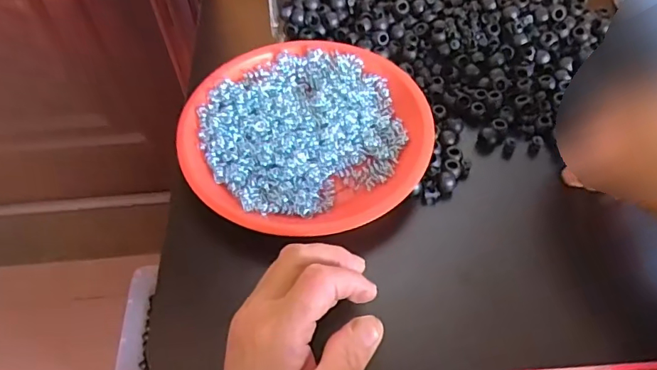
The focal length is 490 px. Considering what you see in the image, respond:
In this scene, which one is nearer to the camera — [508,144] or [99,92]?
[508,144]

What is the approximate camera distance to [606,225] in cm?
38.9

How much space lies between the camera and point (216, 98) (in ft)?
1.34

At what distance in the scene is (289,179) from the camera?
372 mm

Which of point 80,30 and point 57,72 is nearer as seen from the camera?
point 80,30

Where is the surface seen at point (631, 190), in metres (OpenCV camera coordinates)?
(0.209, 0.004, 0.341)

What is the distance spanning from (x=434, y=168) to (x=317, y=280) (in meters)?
0.16

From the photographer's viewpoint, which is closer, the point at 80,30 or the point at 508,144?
the point at 508,144

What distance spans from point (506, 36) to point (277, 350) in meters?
0.35

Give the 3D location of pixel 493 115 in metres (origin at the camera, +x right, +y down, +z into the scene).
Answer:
(0.139, -0.058, 0.417)

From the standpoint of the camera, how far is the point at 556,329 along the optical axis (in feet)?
1.22

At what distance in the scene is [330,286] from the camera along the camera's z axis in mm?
261

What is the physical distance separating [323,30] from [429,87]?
0.12 metres

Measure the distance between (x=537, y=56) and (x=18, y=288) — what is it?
137.3 cm

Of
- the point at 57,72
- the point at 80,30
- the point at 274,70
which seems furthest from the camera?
the point at 57,72

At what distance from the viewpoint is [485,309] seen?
385 mm

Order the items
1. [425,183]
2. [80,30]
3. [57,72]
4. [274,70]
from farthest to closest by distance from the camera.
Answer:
1. [57,72]
2. [80,30]
3. [274,70]
4. [425,183]

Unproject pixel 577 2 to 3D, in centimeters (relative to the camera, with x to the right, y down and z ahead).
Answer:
(22.7, -16.6, 45.1)

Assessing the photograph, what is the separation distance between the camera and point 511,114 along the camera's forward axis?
1.359ft

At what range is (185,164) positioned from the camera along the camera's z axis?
1.219 ft

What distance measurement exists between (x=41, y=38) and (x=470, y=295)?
0.88 meters

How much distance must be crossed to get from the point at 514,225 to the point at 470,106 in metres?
0.11

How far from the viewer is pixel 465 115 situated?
0.42 meters
